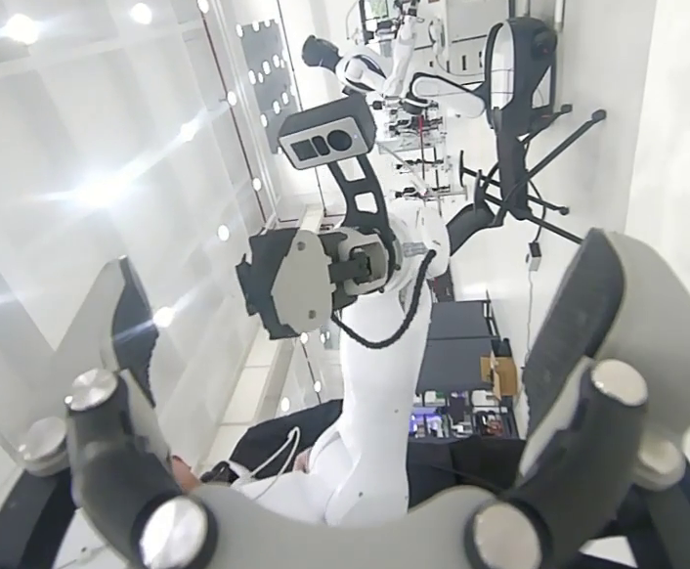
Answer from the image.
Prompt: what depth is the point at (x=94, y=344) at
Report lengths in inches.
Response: The point at (x=94, y=344) sits about 3.6 inches away.

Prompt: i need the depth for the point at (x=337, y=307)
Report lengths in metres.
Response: About 0.269 metres.

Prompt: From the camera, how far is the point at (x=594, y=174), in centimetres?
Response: Close to 208.5 centimetres.

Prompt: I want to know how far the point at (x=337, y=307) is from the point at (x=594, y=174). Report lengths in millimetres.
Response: I'd say 2269 millimetres.

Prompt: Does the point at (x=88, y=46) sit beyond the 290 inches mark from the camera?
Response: nope

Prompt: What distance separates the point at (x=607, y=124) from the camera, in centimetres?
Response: Estimated at 187.3 centimetres.

